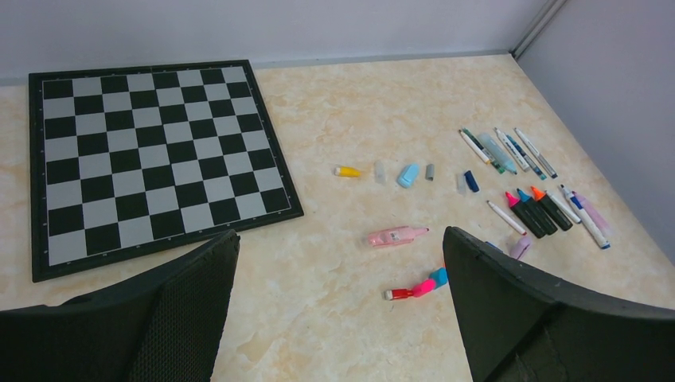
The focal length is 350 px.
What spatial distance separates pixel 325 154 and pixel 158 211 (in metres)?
0.267

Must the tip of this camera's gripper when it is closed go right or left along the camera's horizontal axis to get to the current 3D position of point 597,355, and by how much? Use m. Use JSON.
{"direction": "right", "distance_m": 0.045}

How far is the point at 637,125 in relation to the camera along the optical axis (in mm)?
721

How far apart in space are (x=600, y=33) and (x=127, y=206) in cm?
97.1

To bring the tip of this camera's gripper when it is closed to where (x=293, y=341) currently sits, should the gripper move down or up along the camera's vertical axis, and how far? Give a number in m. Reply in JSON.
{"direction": "down", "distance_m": 0.169}

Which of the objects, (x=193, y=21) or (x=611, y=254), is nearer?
(x=193, y=21)

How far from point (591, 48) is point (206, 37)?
2.689 feet

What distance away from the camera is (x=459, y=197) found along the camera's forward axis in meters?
0.608

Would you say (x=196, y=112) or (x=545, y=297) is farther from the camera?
(x=196, y=112)

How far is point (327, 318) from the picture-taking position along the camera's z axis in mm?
452

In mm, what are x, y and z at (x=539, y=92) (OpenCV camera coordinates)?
(479, -240, 833)

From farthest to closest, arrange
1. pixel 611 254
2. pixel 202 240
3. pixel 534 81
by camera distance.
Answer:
pixel 534 81
pixel 611 254
pixel 202 240

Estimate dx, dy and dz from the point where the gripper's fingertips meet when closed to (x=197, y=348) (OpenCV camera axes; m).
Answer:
(-0.044, 0.029, -0.046)

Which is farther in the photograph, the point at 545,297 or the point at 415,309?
the point at 415,309

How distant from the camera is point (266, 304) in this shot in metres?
0.441

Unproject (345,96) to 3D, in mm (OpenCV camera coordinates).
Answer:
(5, -181, 660)

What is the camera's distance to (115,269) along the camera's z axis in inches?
16.37

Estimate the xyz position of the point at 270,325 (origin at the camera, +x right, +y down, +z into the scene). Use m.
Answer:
(-0.091, 0.169, 0.430)

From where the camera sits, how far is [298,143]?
57.7cm

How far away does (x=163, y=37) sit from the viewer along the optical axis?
543mm

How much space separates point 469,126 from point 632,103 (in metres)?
0.359

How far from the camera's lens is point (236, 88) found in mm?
575

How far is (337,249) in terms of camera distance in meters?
0.502

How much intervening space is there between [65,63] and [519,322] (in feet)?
2.230

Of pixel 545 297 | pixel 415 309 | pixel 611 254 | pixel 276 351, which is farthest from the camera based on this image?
pixel 611 254

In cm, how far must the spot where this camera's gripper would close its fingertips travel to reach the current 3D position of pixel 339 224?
37.6

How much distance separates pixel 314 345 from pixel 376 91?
18.98 inches
